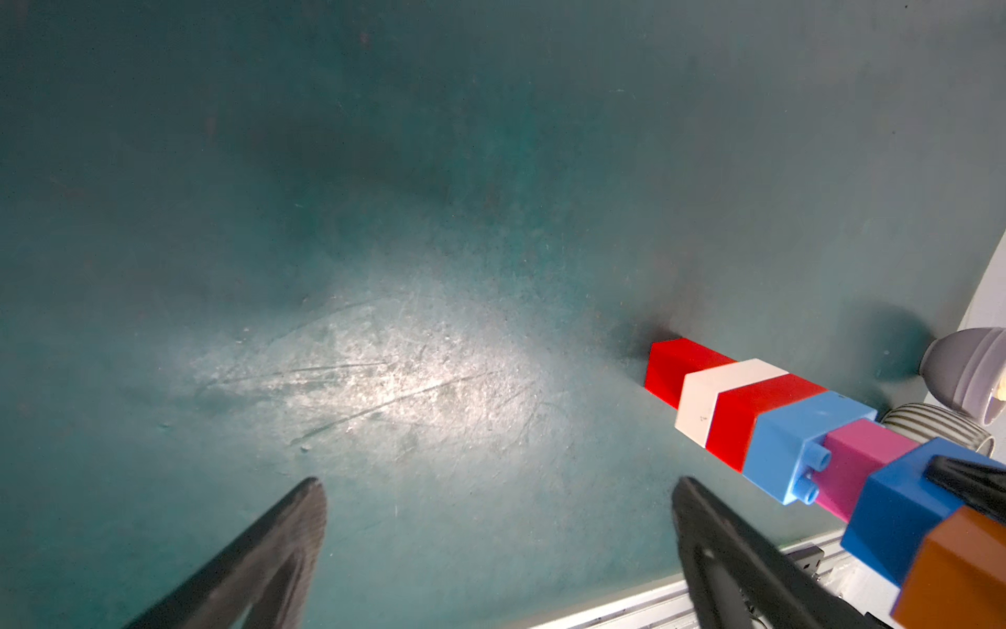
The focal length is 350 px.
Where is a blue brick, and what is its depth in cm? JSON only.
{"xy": [787, 451], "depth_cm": 15.4}
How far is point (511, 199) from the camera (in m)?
0.162
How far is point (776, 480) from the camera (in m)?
0.159
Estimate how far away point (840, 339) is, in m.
0.337
